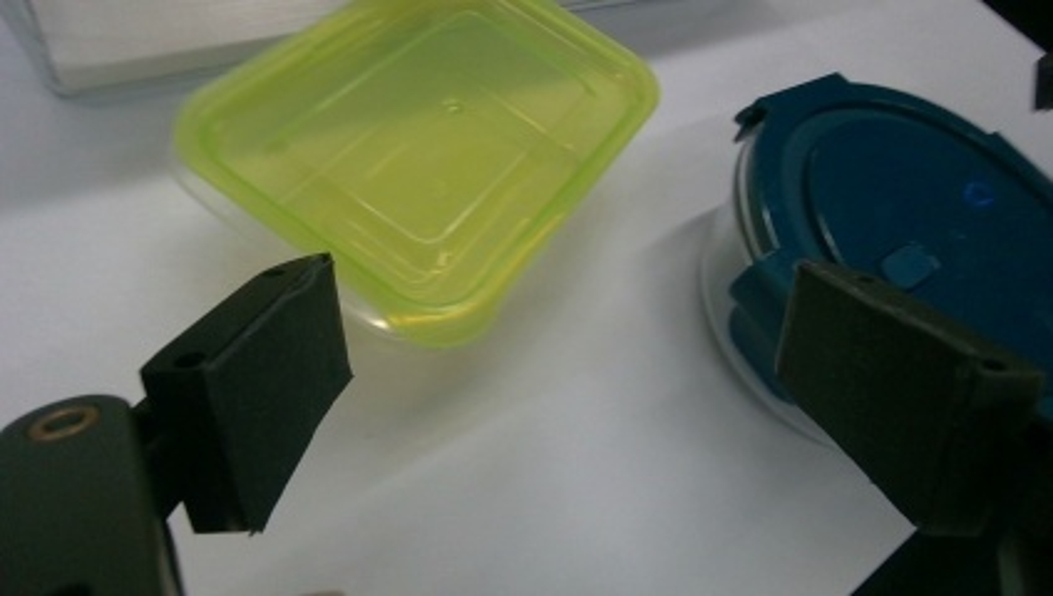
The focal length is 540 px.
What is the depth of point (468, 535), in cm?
16.3
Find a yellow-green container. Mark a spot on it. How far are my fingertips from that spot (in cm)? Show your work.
Where the fingertips would meet: at (575, 328), depth ≈ 11.2 cm
Yellow-green container: at (425, 150), depth ≈ 17.5 cm
Ahead = object depth - fingertip depth = 17.5 - 11.2 = 6.3 cm
Right of the fingertips ≈ -4.3 cm
Down from the fingertips ≈ -5.4 cm
Distance = sqrt(ahead^2 + right^2 + down^2) = sqrt(6.3^2 + (-4.3)^2 + (-5.4)^2) = 9.3 cm
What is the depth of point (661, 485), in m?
0.186
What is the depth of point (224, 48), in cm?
21.5
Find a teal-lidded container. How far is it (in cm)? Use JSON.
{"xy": [922, 202], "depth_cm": 18.3}
